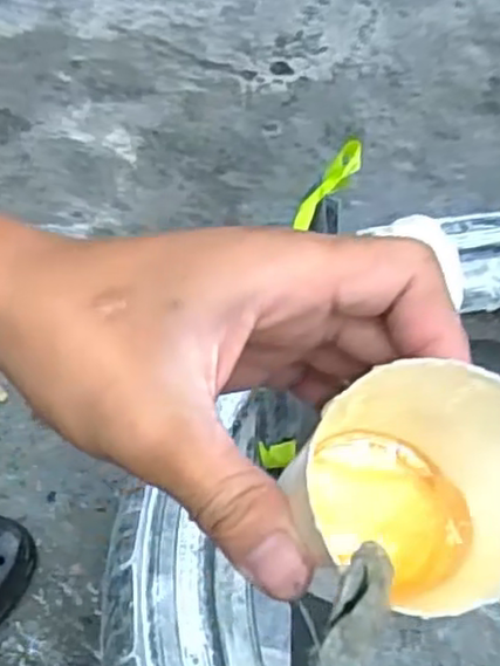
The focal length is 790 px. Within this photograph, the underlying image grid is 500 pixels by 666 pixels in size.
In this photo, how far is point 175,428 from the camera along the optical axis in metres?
0.205

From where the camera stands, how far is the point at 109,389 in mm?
204

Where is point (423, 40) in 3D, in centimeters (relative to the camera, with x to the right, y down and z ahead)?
(23.9, -41.1, 125.8)

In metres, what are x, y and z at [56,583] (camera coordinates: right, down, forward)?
(-0.179, 0.232, 0.683)

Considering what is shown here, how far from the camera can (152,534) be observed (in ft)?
1.554

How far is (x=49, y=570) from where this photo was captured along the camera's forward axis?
0.690m

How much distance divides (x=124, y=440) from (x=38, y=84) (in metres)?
0.977

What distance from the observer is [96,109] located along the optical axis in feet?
3.576

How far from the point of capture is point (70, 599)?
26.49 inches

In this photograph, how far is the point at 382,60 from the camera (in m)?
1.214

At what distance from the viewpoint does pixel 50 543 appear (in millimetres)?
703

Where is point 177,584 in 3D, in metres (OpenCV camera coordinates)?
(-0.044, 0.153, 0.457)

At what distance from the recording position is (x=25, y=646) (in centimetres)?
64.3
